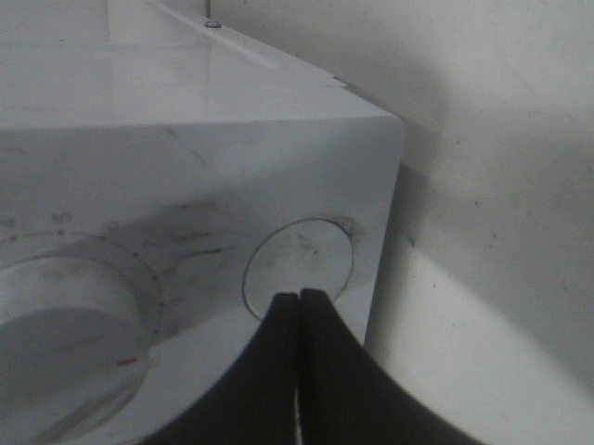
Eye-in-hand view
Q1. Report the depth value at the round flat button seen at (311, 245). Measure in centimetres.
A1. 12.9 centimetres

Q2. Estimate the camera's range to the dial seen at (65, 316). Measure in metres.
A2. 0.088 metres

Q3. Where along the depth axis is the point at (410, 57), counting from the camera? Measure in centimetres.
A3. 15.1 centimetres

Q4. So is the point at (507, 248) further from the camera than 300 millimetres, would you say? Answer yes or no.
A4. no

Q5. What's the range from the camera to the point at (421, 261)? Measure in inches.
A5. 6.1 inches

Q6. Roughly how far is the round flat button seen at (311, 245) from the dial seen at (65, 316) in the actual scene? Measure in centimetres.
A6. 6.3 centimetres

